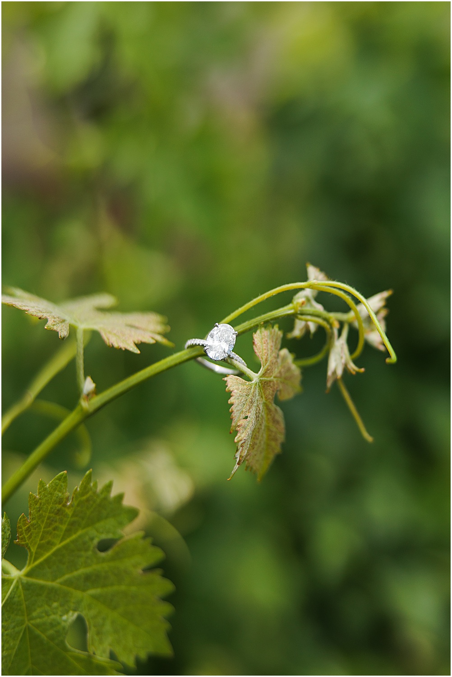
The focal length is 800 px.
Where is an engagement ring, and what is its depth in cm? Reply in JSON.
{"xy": [219, 348], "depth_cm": 24.8}
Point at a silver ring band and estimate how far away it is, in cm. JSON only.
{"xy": [216, 367], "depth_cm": 27.1}
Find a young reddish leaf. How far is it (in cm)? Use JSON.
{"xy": [260, 402], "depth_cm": 25.1}
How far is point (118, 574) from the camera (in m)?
0.27
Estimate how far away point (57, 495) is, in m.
0.26
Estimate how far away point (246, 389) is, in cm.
24.4
